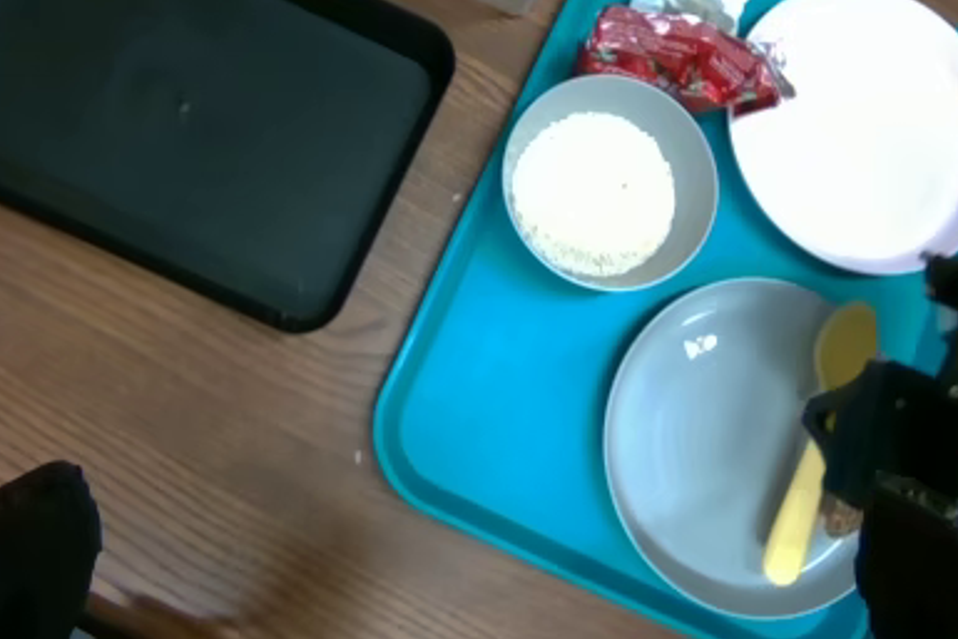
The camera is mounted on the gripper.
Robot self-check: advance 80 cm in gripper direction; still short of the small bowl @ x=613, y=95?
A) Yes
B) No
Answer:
B)
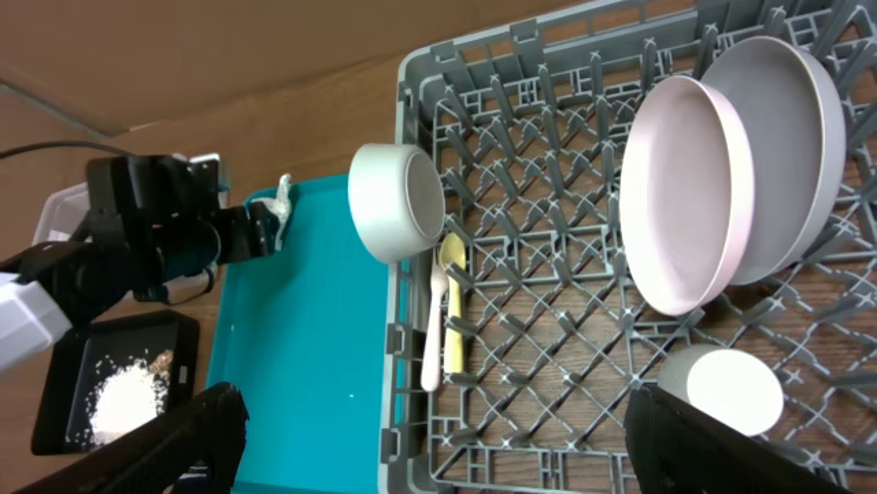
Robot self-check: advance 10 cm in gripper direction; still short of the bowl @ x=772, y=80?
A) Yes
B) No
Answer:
A)
